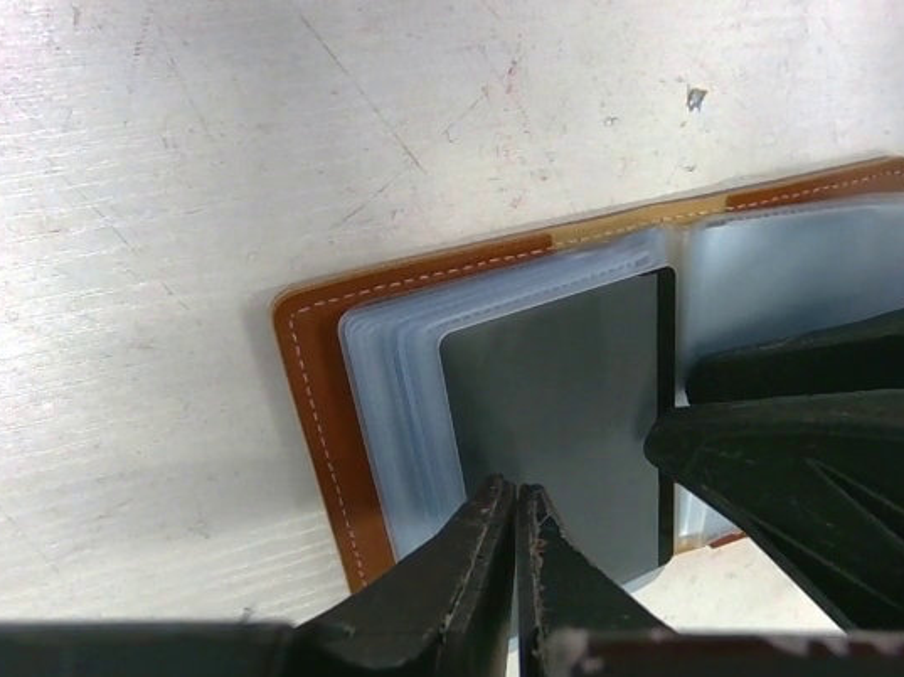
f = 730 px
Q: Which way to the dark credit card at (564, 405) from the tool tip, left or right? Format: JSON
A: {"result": "right"}
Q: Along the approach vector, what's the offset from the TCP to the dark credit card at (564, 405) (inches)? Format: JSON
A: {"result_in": 0.8}
